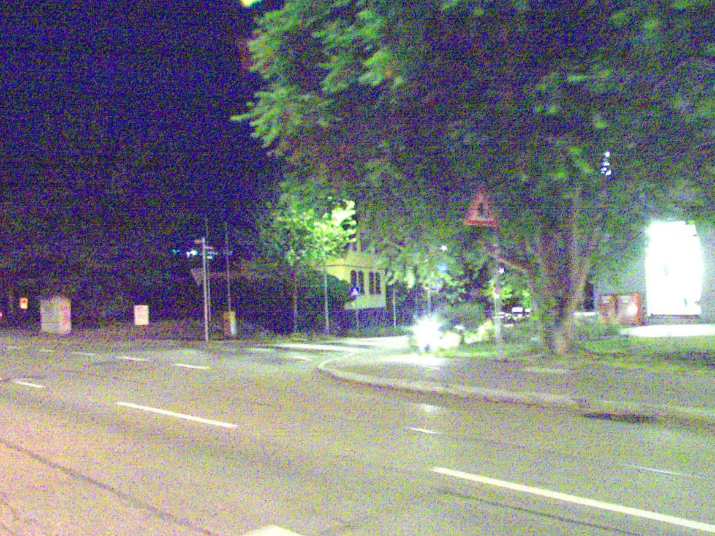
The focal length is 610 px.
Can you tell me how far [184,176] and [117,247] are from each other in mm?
5271

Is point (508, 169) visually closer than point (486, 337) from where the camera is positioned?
Yes

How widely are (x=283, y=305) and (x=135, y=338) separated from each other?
1009 centimetres

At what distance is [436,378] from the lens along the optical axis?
10033 millimetres

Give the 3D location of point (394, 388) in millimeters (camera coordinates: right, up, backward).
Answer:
(616, -1885, -9797)

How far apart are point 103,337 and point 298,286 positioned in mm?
9377

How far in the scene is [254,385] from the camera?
11269mm

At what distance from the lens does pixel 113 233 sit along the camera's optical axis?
115 ft

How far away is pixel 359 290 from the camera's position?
3719 centimetres

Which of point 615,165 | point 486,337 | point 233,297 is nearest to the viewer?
point 615,165

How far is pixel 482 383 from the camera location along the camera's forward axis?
9.12 m

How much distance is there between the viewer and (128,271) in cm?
3497

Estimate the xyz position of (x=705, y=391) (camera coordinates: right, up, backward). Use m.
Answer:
(4.51, -1.55, -7.42)

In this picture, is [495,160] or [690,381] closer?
[690,381]

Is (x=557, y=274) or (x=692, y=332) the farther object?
(x=692, y=332)

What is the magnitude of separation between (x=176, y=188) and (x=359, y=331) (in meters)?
12.9

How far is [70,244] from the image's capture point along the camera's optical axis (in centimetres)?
2926

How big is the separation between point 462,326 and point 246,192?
628 inches

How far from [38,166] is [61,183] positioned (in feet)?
7.59

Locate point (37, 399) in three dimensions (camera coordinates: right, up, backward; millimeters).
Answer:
(-4973, -2024, -10182)

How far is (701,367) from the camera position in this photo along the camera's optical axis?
374 inches

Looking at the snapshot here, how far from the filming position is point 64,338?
28.7 m

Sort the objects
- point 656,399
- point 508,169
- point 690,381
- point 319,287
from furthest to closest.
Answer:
point 319,287
point 508,169
point 690,381
point 656,399
